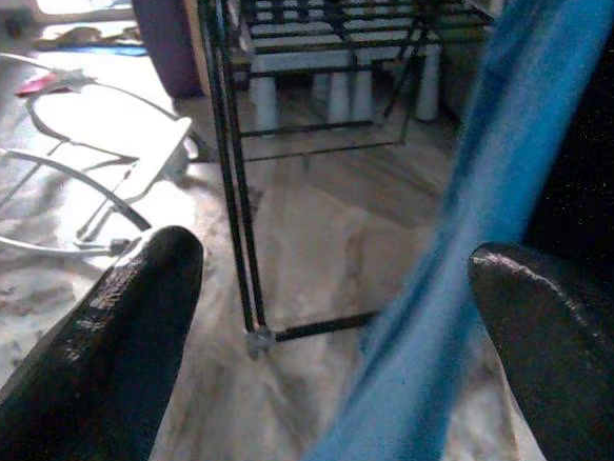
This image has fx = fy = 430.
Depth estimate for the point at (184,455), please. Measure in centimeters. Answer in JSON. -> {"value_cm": 69.1}
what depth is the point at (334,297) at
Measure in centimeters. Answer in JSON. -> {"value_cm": 91.1}
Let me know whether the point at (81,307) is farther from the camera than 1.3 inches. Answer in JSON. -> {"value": true}
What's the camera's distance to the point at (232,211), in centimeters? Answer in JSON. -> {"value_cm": 71.5}
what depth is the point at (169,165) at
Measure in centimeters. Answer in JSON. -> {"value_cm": 96.3}
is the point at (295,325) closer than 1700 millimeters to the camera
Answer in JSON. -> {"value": true}
